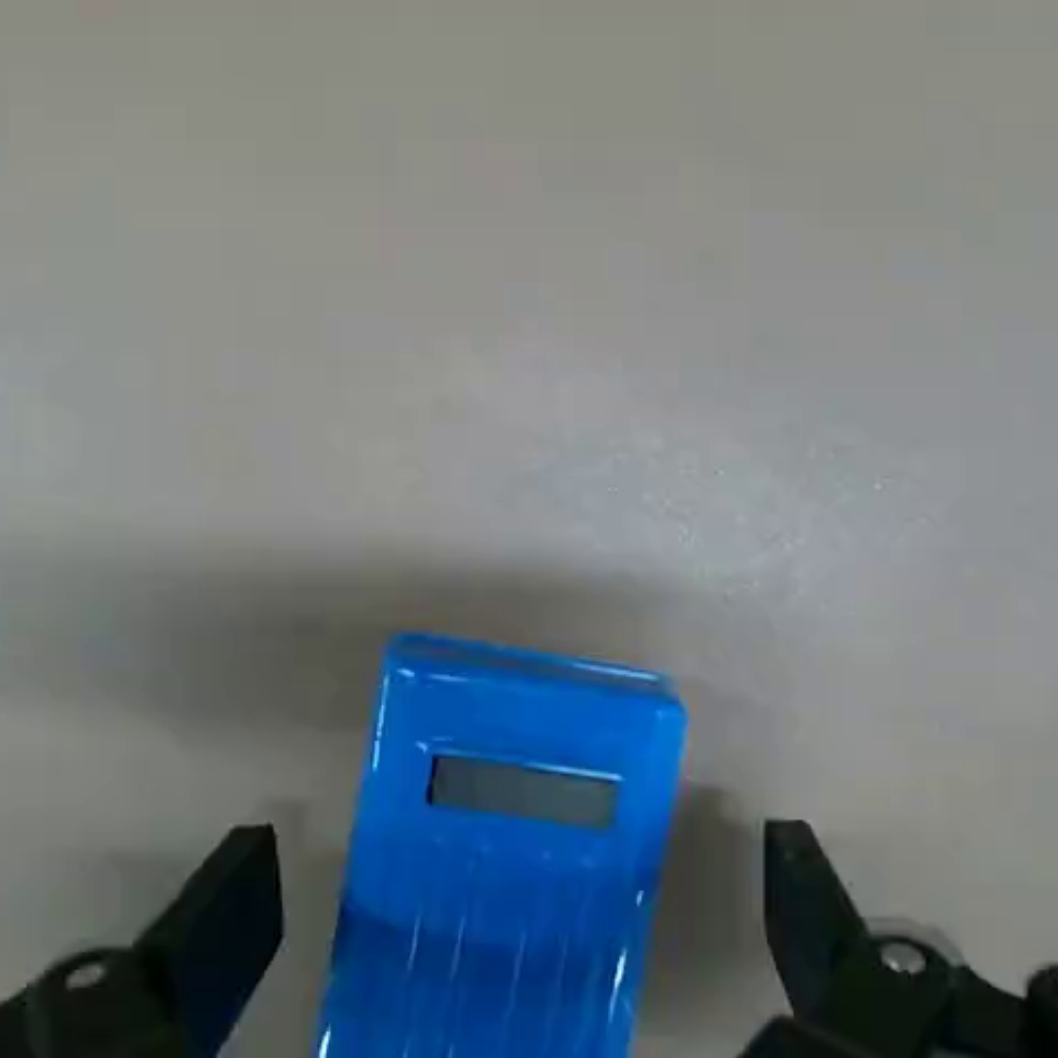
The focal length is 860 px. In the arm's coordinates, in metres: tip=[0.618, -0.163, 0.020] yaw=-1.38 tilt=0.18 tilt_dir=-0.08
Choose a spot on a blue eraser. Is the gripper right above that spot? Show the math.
Blue eraser: at (508, 829)
Where the gripper would land: (529, 831)
Gap right in the picture ≈ -0.003 m
Gap up in the picture ≈ 0.006 m
Picture right, in the arm's axes = (cos(yaw), sin(yaw)) = (cos(-1.38), sin(-1.38)) = (0.190, -0.982)
Picture up, in the arm's axes = (-sin(yaw), cos(yaw)) = (0.982, 0.190)
Move = gap right * picture right + gap up * picture up = -0.003 * (0.190, -0.982) + 0.006 * (0.982, 0.190) = (0.005, 0.004) m
New position = tip + move = (0.618, -0.163) + (0.005, 0.004) = (0.623, -0.159) m
Length of the move = sqrt(0.005^2 + 0.004^2) = 0.006 m
Lined up (within 0.02 m)? 0.006 < 0.02, so yes
